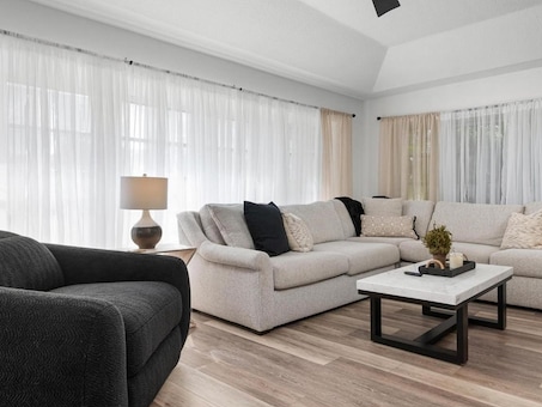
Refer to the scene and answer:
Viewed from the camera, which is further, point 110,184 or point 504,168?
point 504,168

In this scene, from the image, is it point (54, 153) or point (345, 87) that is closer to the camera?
point (54, 153)

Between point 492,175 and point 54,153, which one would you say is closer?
point 54,153

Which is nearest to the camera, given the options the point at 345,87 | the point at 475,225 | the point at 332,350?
the point at 332,350

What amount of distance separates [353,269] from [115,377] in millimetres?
2750

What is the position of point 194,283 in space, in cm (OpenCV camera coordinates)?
(-65, 68, 374)

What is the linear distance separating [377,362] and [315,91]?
3.88 m

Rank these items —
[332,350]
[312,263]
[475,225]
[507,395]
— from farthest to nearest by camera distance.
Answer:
[475,225] → [312,263] → [332,350] → [507,395]

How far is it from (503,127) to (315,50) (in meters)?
2.46

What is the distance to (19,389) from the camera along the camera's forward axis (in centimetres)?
150

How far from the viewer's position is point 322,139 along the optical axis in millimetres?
5713

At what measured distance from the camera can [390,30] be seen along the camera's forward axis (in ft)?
15.0

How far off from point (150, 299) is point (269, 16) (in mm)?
2889

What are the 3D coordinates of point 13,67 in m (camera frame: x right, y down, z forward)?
(-1.84, -0.97, 3.15)

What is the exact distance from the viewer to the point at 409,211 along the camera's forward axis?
5408 mm

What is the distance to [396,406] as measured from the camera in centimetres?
210

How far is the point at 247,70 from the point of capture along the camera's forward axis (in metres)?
4.79

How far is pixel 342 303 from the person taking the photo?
3.89m

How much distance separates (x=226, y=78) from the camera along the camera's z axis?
4.58m

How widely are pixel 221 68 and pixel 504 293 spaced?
3368 millimetres

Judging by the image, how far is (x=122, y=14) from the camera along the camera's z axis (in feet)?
11.4

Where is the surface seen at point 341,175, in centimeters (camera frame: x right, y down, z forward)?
(99, -39, 600)

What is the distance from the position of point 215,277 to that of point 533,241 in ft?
9.84
